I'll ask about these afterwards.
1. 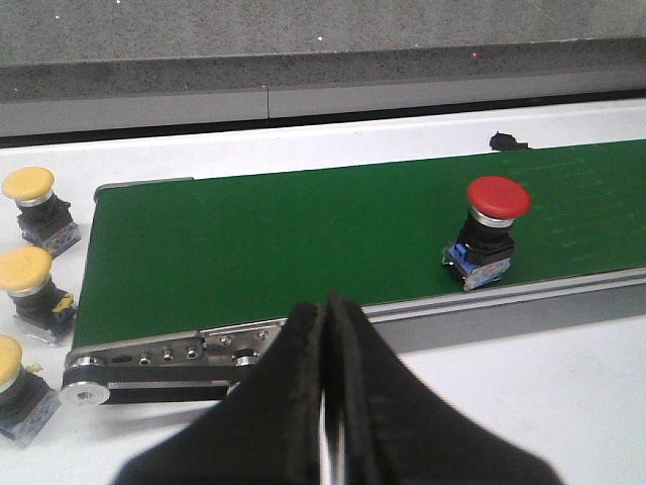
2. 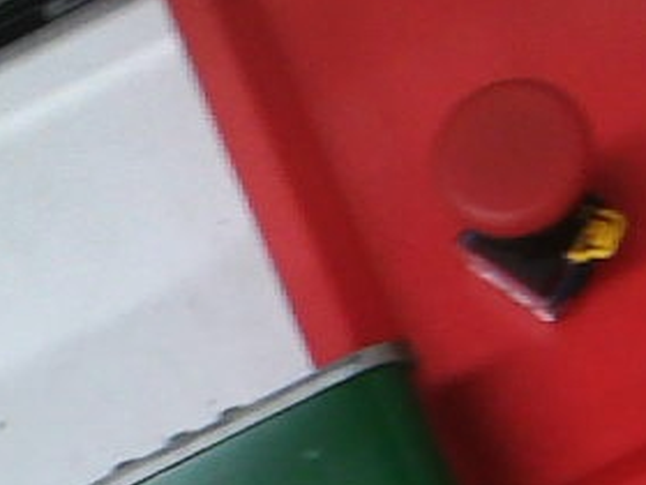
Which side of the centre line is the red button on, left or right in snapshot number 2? Right.
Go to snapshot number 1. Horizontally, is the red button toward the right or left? Right.
